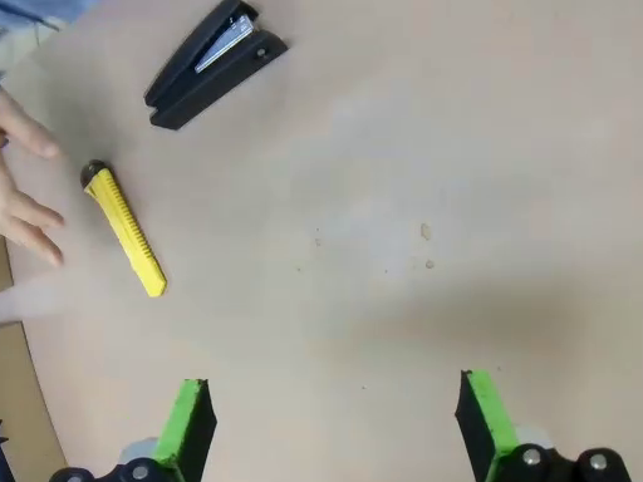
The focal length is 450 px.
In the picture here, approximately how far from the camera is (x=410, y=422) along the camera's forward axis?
1.037 ft

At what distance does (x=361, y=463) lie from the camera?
13.09 inches

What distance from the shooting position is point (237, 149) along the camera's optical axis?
0.35 metres

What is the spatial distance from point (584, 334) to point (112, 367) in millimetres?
430

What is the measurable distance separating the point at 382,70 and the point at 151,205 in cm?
22.8

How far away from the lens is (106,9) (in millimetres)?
390

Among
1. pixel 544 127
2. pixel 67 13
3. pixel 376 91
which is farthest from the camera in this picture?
pixel 67 13

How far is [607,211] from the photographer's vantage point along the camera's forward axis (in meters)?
0.26

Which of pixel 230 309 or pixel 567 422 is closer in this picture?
pixel 567 422

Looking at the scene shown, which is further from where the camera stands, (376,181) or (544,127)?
(376,181)

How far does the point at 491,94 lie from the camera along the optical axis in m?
0.28

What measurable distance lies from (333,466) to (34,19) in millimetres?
541

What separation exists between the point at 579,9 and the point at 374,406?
328 millimetres

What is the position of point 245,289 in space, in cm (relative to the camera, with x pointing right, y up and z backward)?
(-6.1, -3.8, -35.5)

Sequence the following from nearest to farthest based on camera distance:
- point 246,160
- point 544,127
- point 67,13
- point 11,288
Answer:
1. point 544,127
2. point 246,160
3. point 67,13
4. point 11,288

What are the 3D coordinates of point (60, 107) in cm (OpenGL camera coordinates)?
(-28.2, 14.9, -42.1)

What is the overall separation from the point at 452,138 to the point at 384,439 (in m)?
0.23

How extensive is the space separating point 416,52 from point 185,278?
0.26m

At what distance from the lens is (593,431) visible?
0.879ft

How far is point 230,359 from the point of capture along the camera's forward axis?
36.6 centimetres

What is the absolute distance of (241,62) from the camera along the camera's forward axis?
0.32 metres

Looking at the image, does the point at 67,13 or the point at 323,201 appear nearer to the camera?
the point at 323,201

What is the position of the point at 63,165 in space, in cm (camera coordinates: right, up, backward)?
(-27.4, 8.4, -42.3)
